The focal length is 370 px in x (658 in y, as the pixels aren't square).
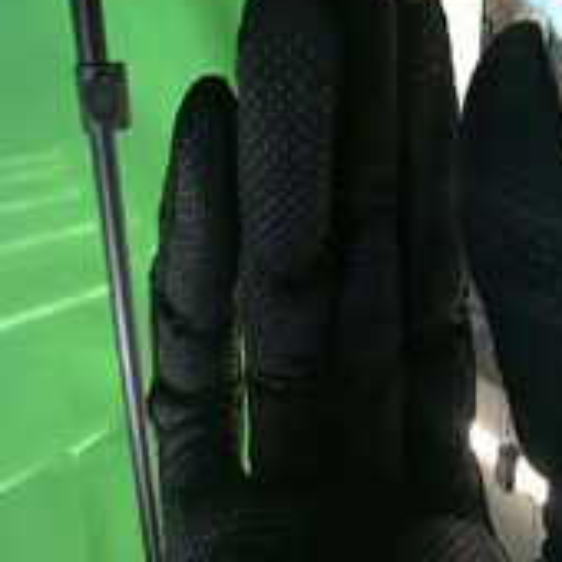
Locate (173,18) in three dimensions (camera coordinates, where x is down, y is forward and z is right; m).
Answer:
(-0.413, 1.087, -0.296)

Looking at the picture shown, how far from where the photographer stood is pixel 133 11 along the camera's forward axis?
3.367 feet

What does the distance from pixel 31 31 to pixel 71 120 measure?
128 millimetres

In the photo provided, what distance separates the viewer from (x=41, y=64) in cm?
93.8

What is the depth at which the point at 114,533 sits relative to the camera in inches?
47.47

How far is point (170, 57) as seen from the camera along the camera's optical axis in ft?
3.585

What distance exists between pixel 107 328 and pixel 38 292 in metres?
0.173

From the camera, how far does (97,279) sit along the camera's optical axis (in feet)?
3.532

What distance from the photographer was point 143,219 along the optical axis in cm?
111.4

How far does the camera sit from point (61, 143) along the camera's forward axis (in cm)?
98.2

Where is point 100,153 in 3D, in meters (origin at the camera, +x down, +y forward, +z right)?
(-0.059, 0.327, -0.148)

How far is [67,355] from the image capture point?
1062 millimetres

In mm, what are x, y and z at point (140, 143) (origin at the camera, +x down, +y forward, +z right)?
(-213, 1080, -384)

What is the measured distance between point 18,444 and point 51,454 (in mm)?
76

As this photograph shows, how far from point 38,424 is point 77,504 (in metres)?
0.180

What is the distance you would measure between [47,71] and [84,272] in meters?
0.289

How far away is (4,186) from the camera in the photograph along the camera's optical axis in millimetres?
935

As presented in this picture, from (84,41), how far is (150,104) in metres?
0.810
